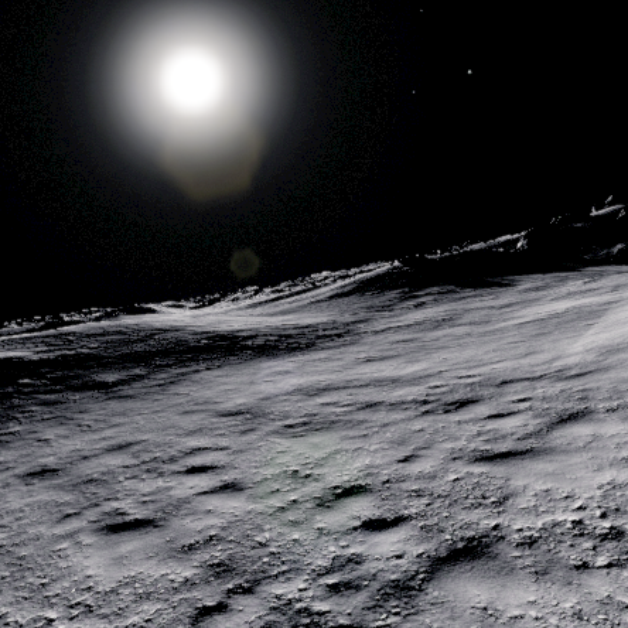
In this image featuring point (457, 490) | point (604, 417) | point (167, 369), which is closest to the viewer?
point (457, 490)

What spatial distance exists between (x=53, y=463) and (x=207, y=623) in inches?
293

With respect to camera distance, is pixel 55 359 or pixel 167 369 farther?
pixel 55 359

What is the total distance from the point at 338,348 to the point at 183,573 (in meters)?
13.4

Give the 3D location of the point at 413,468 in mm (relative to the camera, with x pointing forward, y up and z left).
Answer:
(7283, -2421, -1491)

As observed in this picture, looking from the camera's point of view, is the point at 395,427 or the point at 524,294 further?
the point at 524,294

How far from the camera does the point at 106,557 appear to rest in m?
5.89

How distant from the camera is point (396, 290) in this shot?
3424cm

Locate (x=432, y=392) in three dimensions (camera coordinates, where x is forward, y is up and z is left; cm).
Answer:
(1115, -188, -270)

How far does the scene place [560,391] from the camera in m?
9.48

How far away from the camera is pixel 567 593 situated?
13.8ft

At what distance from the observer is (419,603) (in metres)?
4.36

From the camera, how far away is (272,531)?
6035 millimetres

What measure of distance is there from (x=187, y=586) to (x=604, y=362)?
31.6 ft

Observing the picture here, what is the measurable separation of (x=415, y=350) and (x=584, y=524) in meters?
11.2

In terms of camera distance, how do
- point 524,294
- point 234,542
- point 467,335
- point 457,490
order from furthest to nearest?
point 524,294
point 467,335
point 457,490
point 234,542

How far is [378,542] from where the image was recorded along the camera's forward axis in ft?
17.9

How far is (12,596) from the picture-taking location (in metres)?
5.29

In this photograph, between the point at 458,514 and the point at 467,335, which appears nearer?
the point at 458,514

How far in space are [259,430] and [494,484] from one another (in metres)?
5.40

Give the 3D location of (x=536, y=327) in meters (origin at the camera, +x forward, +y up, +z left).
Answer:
(16.12, -0.48, -7.26)

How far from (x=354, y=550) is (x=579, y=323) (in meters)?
13.0

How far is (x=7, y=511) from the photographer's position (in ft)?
25.6
